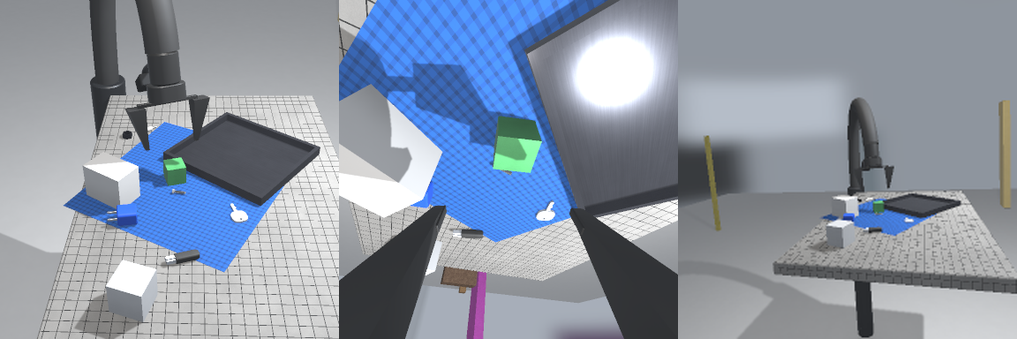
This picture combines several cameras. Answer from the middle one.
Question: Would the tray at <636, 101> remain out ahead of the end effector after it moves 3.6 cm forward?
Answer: Yes

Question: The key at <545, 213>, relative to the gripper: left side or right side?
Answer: right

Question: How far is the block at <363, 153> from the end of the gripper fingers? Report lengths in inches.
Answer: 4.2

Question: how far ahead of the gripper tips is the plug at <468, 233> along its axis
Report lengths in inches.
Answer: 4.8

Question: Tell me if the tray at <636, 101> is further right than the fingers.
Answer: Yes

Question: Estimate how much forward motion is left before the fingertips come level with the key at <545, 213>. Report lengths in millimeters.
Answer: 112

